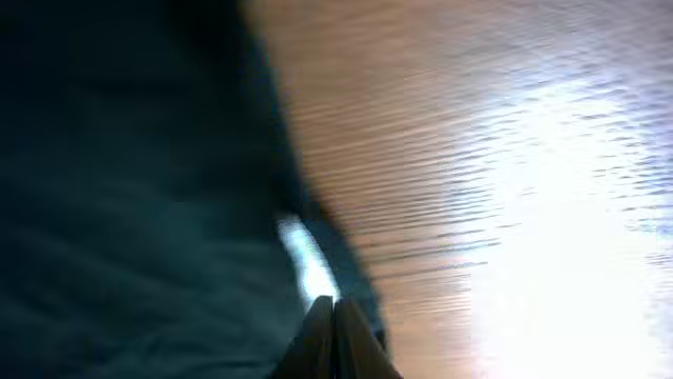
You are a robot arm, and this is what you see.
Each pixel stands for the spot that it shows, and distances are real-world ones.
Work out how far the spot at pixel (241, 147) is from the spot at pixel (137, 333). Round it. 5 inches
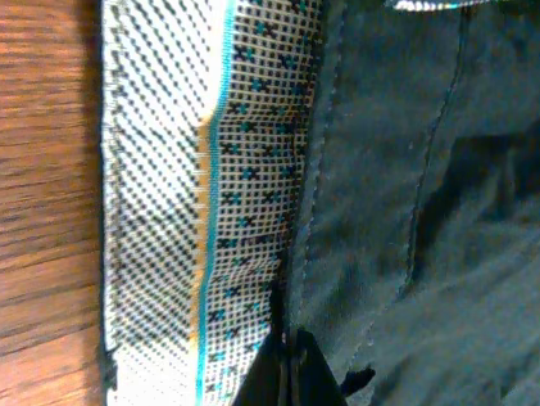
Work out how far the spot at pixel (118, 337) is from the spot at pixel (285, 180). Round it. 2 inches
